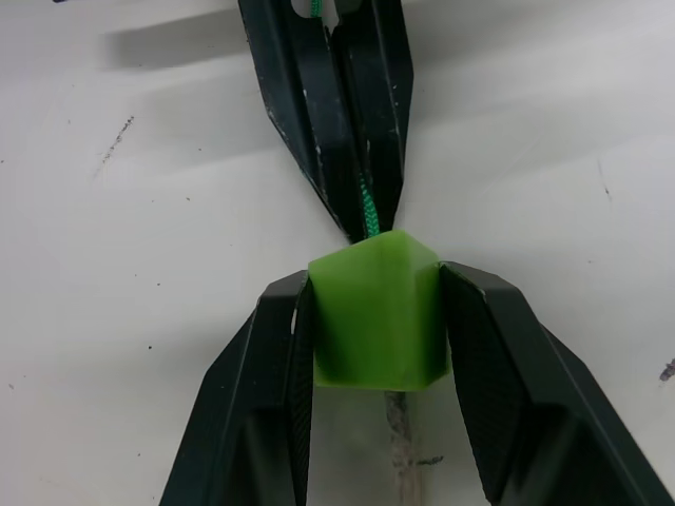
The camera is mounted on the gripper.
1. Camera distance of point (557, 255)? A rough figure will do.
~4 inches
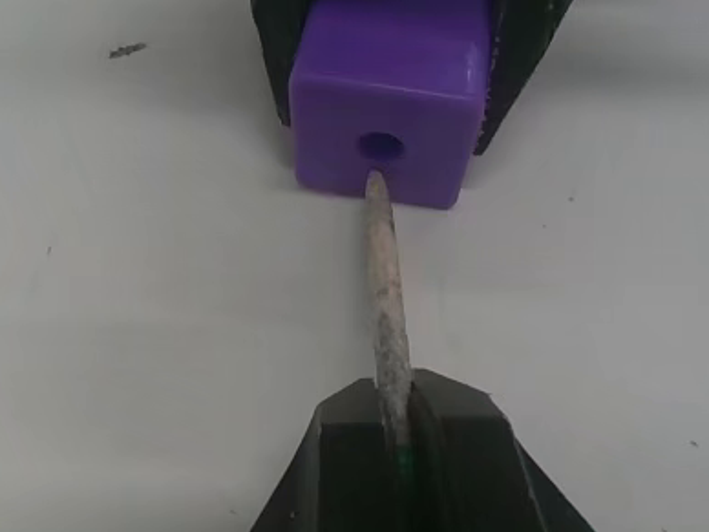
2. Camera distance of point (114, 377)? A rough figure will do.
~4 inches
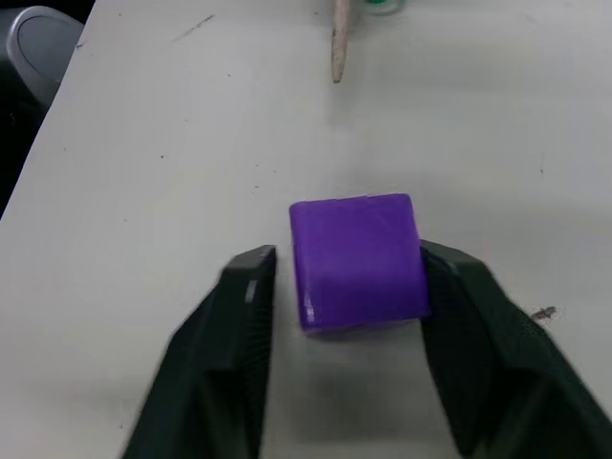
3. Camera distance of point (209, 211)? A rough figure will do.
~4 inches
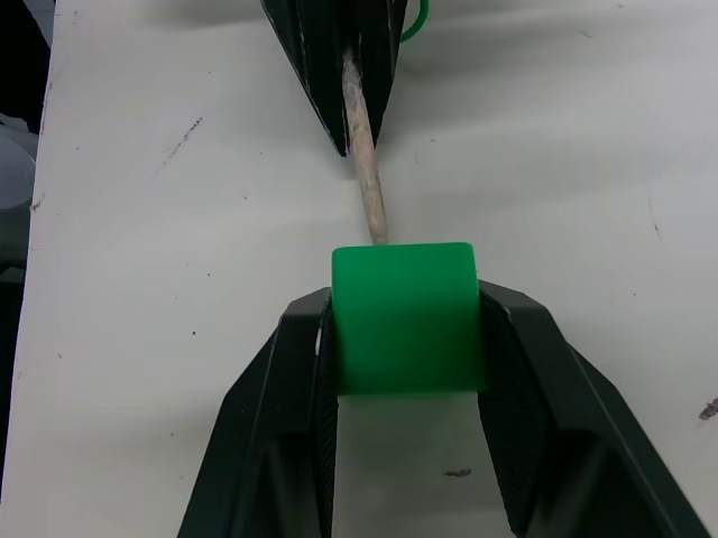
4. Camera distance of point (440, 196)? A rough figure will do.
~5 inches
